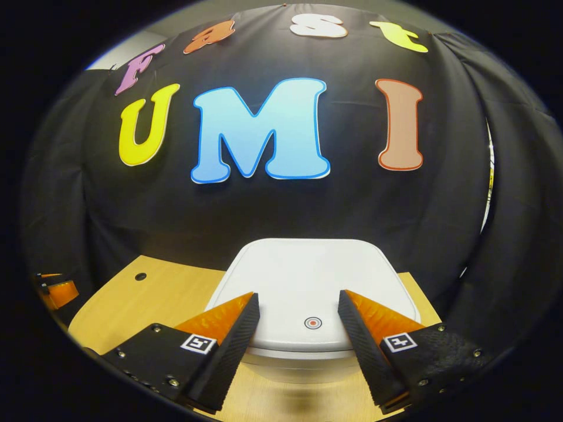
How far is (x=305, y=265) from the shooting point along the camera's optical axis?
0.756 feet

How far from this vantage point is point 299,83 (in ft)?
1.237

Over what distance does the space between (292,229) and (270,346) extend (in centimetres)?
41.9

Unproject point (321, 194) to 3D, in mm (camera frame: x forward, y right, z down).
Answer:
(482, 103, -50)

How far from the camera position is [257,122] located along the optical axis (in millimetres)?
421

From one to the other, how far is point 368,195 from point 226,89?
1.707ft

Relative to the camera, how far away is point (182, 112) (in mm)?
434

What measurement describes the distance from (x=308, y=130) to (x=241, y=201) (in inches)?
10.88

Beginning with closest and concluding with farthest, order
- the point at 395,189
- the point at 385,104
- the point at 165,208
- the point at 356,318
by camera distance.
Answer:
the point at 356,318 → the point at 385,104 → the point at 395,189 → the point at 165,208

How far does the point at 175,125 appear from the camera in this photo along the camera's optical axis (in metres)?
0.449

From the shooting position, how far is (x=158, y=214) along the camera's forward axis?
22.11 inches

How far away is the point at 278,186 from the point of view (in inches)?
18.99

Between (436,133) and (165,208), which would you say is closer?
(436,133)

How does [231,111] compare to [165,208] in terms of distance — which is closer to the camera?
[231,111]

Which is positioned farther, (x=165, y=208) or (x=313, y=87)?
(x=165, y=208)

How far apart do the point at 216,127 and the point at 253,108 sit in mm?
109

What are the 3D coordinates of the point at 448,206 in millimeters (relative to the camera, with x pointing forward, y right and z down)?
(424, 529, -22)

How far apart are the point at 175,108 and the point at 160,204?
360 mm

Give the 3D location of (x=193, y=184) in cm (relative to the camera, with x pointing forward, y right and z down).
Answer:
(50.5, -25.8, -8.7)

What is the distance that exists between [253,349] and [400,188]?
54.6cm

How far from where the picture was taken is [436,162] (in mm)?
417

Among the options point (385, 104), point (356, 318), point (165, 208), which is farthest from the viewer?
point (165, 208)

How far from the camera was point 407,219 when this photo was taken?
19.51 inches
